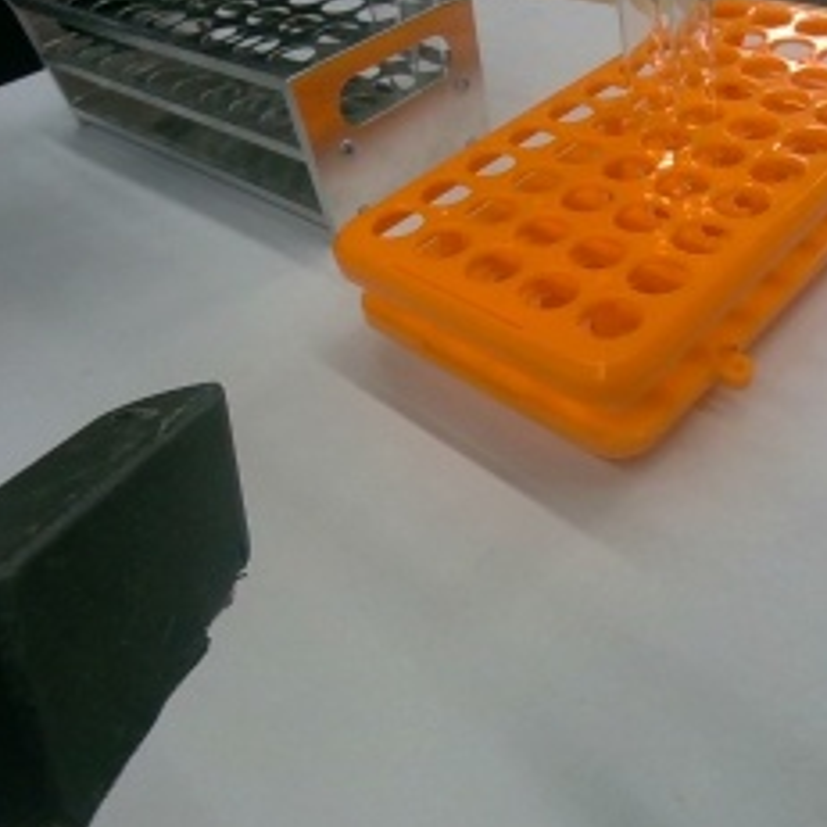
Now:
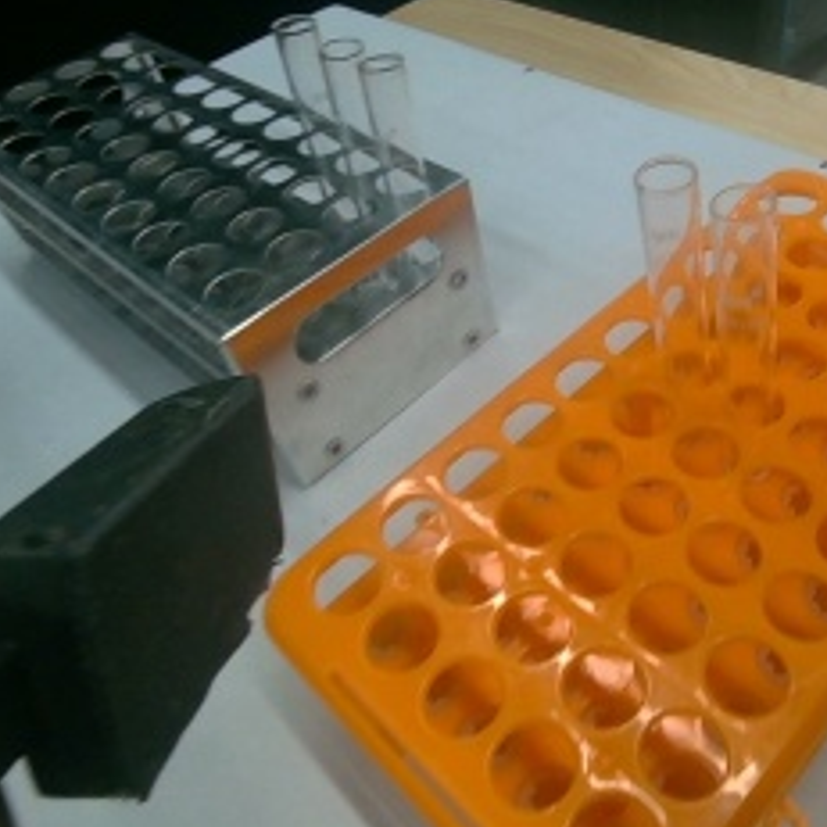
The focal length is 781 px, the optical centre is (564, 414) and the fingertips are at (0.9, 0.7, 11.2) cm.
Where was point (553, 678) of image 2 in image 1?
[559, 251]
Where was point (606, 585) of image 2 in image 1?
[595, 210]
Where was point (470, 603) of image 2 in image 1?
[496, 223]
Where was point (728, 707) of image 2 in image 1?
[685, 252]
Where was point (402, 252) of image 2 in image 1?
[421, 45]
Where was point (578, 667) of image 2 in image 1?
[577, 244]
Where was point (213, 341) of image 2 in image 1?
[277, 88]
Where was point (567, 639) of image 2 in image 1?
[567, 233]
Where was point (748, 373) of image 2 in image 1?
[695, 101]
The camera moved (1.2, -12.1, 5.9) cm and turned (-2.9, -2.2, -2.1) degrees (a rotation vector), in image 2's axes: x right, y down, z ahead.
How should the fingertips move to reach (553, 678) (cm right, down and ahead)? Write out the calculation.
Match in image 1: (559, 251)
Lens distortion: small
With the camera's turn undone = (559, 251) rotated by (2.9, 2.2, 2.1) degrees = (596, 210)
Shift in y = 210 − 678 = -468 px
Pixels from centre = 210 − 414 = -204 px
Depth = (focal length × move down − pixels from centre × move ahead) / shift = (781 × (-12.1) − (-204) × 5.9) / (-468) = (-9450.1 − (-1203.6)) / (-468) = -8246.5 / (-468) = 17.6 cm
Right of the camera = (x − centre x) × depth / focal length = (553 − 564) × 17.6 / 781 = -0.2 cm
Down from the camera = (y − centre y) × depth / focal length = (678 − 414) × 17.6 / 781 = 5.9 cm
Offset = (right, down, depth) − fingertips = (-0.2, 5.9, 17.6) − (0.9, 0.7, 11.2) = (-1.1, 5.2, 6.4) cm
Would the fingertips close on that exact spot? no
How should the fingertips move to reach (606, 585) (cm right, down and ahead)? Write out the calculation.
Match in image 1: (595, 210)
Lens distortion: small
With the camera's turn undone = (595, 210) rotated by (2.9, 2.2, 2.1) degrees = (634, 168)
Shift in y = 168 − 585 = -417 px
Pixels from centre = 168 − 414 = -246 px
Depth = (focal length × move down − pixels from centre × move ahead) / shift = (781 × (-12.1) − (-246) × 5.9) / (-417) = (-9450.1 − (-1451.4)) / (-417) = -7998.7 / (-417) = 19.2 cm
Right of the camera = (x − centre x) × depth / focal length = (606 − 564) × 19.2 / 781 = 1.0 cm
Down from the camera = (y − centre y) × depth / focal length = (585 − 414) × 19.2 / 781 = 4.2 cm
Offset = (right, down, depth) − fingertips = (1.0, 4.2, 19.2) − (0.9, 0.7, 11.2) = (0.1, 3.5, 8.0) cm
Would the fingertips close on that exact spot? no
